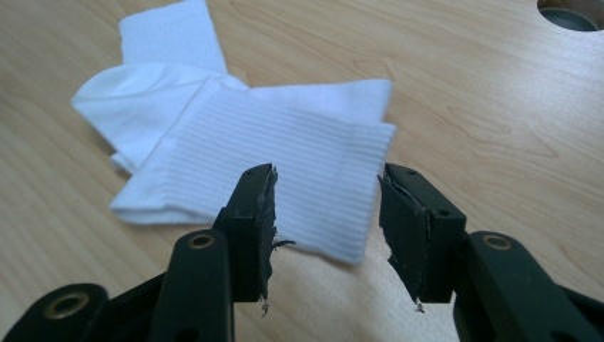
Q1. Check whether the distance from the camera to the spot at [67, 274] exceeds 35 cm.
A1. No

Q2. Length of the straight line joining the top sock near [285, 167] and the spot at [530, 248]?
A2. 12.4 cm

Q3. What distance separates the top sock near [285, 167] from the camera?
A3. 16.3 cm

